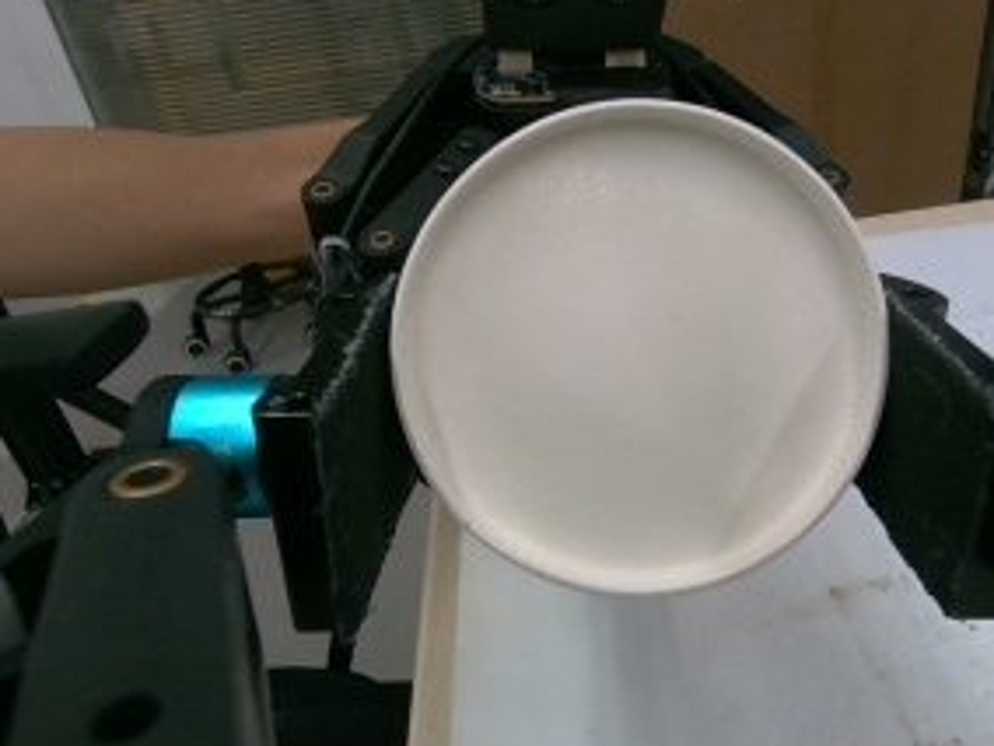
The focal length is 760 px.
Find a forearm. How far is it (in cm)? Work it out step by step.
Position in the image: (68, 204)
Edges: (87, 126), (91, 294)
Span in pixels = sqrt((91 - 87)^2 + (294 - 126)^2) = 168 px
Physical span ≈ 7.6 cm
Depth = focal length * physical span / span in pixels = 760 * 7.6 / 168 = 34.4 cm
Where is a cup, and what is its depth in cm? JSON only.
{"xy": [635, 337], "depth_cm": 9.0}
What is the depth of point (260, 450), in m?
0.074
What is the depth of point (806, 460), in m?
0.089
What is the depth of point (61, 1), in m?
2.138
